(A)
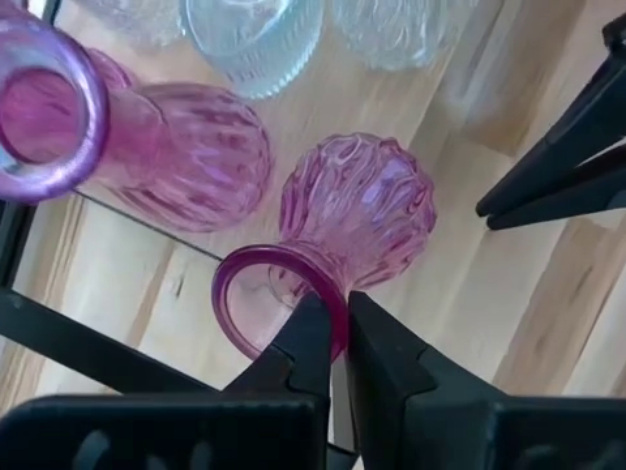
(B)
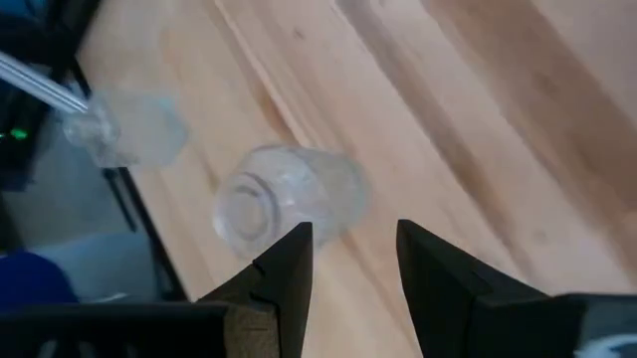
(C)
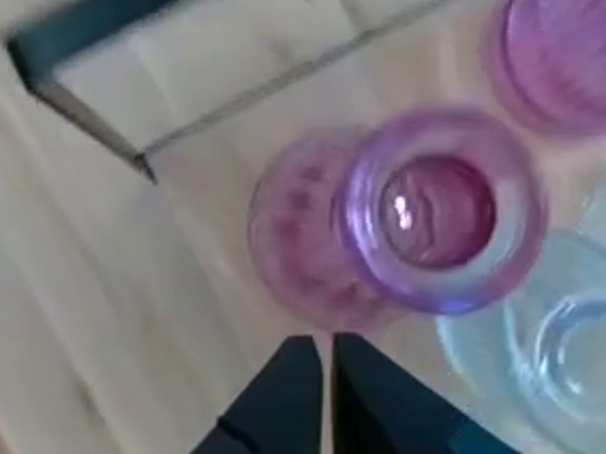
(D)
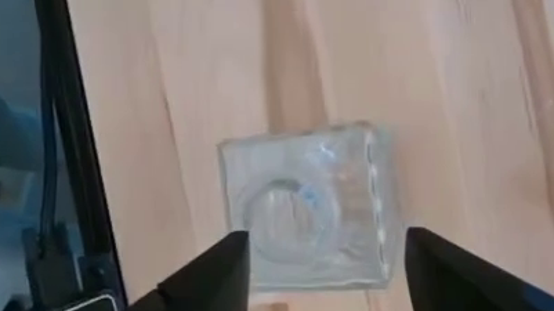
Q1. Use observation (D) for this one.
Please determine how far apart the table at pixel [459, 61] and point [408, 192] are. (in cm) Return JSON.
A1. {"estimate_cm": 6.0}

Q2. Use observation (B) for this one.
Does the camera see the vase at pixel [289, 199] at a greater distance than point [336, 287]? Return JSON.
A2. {"estimate": false}

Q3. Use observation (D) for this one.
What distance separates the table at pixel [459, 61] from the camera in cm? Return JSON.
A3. {"estimate_cm": 18.8}

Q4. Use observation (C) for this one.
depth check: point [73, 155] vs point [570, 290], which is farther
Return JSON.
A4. {"estimate": "point [73, 155]"}

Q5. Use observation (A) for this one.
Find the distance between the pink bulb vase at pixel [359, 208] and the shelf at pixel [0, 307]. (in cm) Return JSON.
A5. {"estimate_cm": 9.9}

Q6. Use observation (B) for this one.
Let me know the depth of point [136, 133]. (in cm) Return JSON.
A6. {"estimate_cm": 29.5}

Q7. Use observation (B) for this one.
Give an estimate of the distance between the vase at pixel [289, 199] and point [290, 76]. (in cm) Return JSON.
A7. {"estimate_cm": 13.3}

